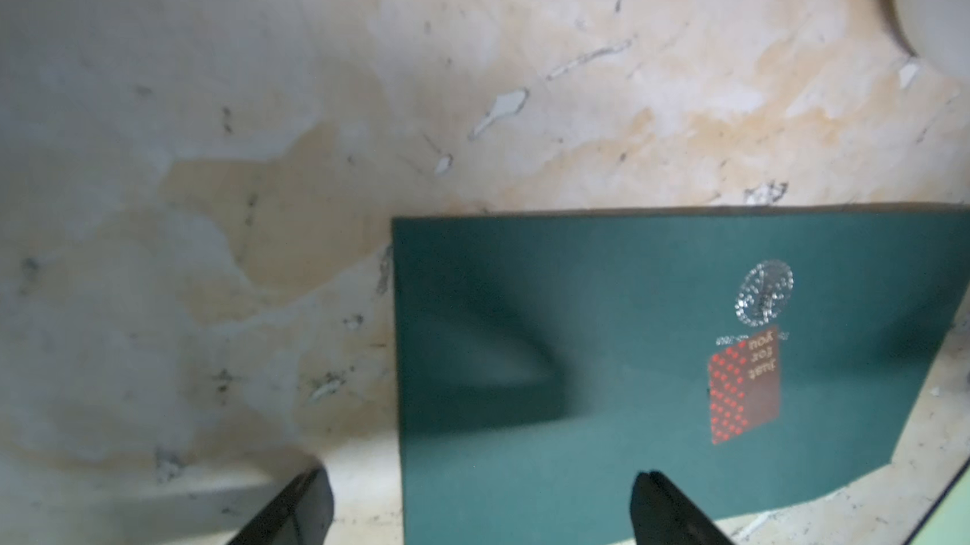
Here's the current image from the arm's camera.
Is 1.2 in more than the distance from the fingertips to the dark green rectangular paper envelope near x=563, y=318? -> no
